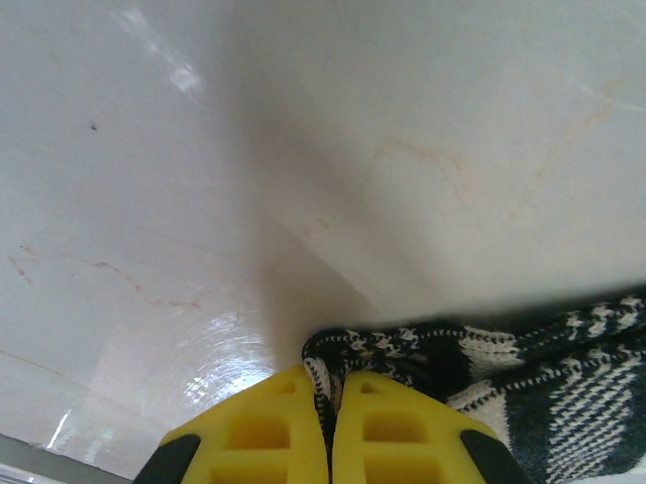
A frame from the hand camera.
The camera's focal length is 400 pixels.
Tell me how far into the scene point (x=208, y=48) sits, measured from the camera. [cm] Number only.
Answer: 4.9
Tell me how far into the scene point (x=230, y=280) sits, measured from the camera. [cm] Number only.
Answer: 7.8
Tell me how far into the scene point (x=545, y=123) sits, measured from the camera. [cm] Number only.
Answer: 5.4
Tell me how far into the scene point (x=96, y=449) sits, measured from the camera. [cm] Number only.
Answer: 14.4
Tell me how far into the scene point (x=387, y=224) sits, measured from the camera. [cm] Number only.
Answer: 6.7
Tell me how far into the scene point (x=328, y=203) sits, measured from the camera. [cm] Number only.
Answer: 6.5
